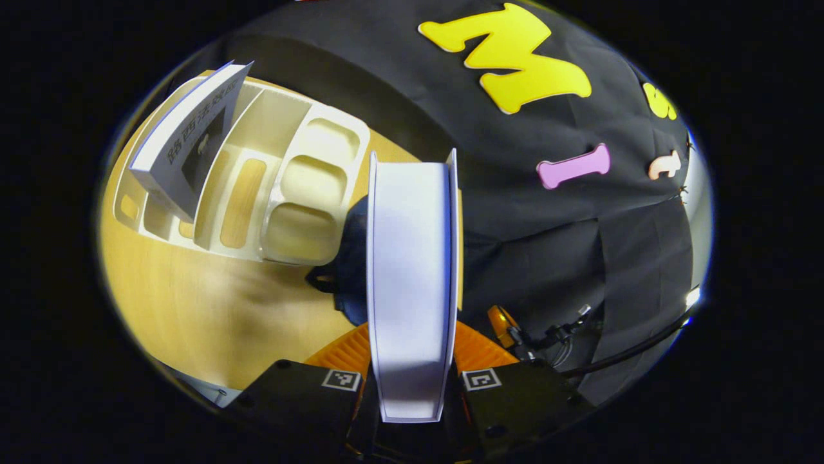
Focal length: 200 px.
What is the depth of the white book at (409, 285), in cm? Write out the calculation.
Physical size ≈ 4.2 cm
Edges: (367, 285), (457, 286)
Apparent size = √((457 − 367)² + (286 − 285)²) = 90 px
Depth = focal length × physical size ÷ apparent size = 200 × 4.2 ÷ 90 = 9.3 cm
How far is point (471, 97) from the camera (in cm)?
34.4
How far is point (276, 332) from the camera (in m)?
0.26
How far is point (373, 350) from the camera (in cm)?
8.6
